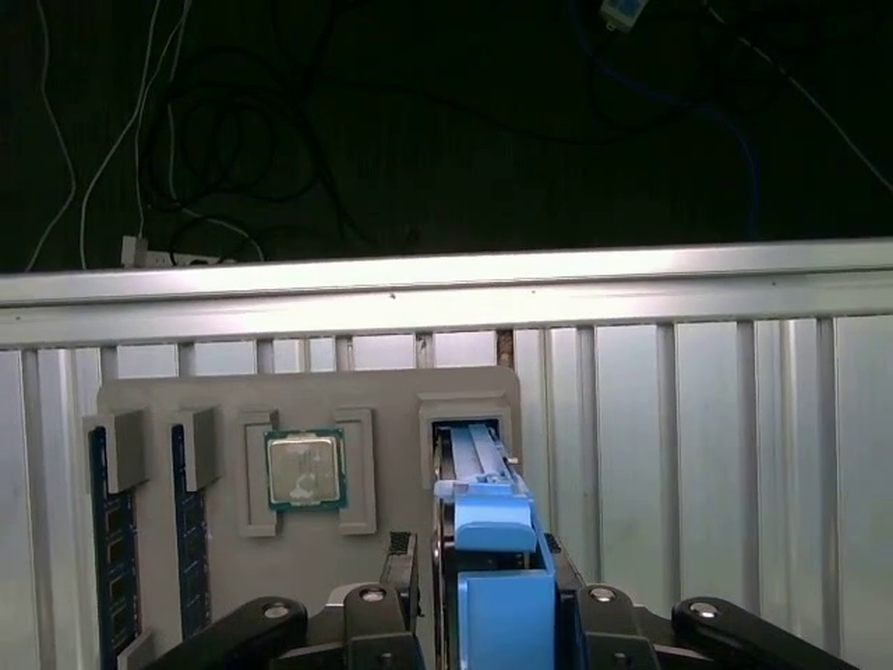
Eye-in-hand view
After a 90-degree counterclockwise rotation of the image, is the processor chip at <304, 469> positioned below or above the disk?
below
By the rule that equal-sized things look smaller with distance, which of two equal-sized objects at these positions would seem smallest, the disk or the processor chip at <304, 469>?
the processor chip
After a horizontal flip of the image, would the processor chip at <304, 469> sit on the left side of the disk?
no
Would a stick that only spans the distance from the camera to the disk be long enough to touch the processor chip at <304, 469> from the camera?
no
